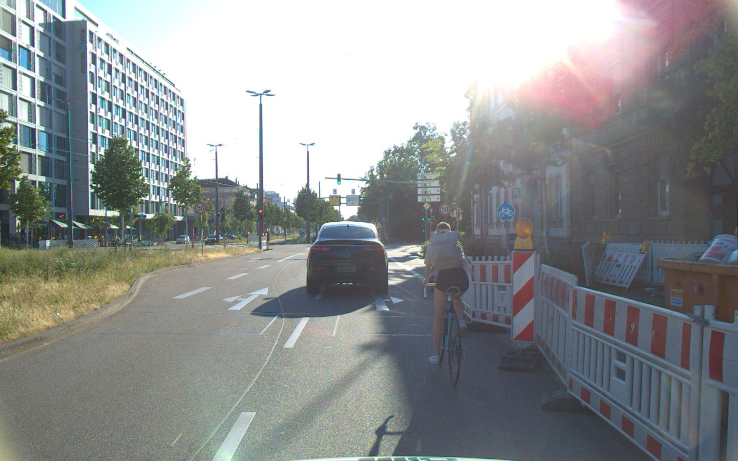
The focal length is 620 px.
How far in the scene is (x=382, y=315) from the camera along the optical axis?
11.4m

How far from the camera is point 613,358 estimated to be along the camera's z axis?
15.6 ft

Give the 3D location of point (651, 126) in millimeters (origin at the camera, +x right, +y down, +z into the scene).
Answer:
(8040, -2766, 18029)

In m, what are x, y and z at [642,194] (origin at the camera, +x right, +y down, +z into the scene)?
(8.92, -1.03, 20.71)

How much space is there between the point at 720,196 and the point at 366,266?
1061cm

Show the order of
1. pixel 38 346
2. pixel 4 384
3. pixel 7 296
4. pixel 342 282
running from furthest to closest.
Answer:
pixel 342 282, pixel 7 296, pixel 38 346, pixel 4 384

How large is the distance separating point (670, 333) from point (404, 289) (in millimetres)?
12980

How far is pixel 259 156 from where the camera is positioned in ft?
166

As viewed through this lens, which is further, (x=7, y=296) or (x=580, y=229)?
(x=580, y=229)

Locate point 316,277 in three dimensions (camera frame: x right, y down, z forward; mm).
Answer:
(-1338, 1097, 14214)

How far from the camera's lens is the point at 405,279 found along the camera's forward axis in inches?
808

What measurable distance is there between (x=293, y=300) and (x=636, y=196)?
13189 millimetres

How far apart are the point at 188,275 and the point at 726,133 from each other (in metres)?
16.9

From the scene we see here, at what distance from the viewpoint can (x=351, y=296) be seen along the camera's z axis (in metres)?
14.9

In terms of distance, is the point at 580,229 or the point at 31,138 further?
the point at 31,138

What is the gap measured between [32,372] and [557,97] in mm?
15271

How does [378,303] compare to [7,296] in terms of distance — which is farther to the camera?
[378,303]

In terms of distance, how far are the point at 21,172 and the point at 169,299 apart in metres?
6.98

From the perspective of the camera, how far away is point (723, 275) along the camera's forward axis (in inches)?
199

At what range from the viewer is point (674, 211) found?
18.5 meters

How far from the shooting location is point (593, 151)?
2466 centimetres

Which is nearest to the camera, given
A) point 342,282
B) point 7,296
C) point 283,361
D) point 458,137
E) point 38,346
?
point 283,361

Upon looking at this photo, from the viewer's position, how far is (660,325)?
4032 mm
